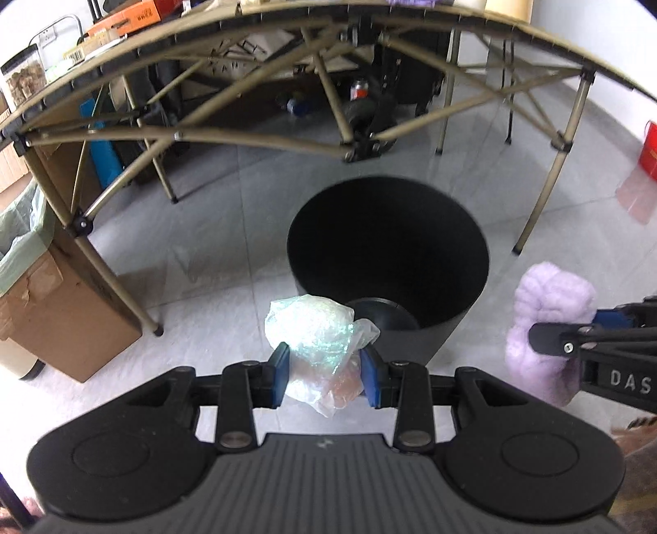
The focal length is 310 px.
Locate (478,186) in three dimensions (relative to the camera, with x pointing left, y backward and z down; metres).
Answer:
(-0.439, -0.787, -0.253)

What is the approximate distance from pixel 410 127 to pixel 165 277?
1.967 feet

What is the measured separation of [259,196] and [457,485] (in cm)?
81.3

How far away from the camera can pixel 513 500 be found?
0.117ft

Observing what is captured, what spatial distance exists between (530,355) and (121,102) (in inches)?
39.27

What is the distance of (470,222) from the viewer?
327mm

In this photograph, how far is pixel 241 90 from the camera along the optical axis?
26.5 cm

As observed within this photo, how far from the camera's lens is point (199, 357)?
53.3cm

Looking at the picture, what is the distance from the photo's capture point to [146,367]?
519 millimetres

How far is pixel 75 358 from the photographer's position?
44.4 centimetres

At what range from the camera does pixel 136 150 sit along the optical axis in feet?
2.504

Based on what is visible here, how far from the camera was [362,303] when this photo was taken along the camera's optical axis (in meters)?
0.581

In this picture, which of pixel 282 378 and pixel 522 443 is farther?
pixel 282 378

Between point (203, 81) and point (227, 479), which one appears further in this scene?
point (203, 81)

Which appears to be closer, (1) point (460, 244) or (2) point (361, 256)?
(1) point (460, 244)

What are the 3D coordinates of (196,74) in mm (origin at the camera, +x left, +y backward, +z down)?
(336, -623, -517)

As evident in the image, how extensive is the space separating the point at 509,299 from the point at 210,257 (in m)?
0.669

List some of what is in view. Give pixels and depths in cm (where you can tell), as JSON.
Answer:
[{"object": "cloth", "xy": [550, 311], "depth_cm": 14.3}, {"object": "green liner", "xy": [26, 252]}, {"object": "folding slatted table", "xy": [328, 29]}, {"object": "red bucket", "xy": [648, 148]}, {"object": "crumpled clear plastic bag", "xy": [313, 333]}, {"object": "round black bin", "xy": [464, 250], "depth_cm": 34.7}]
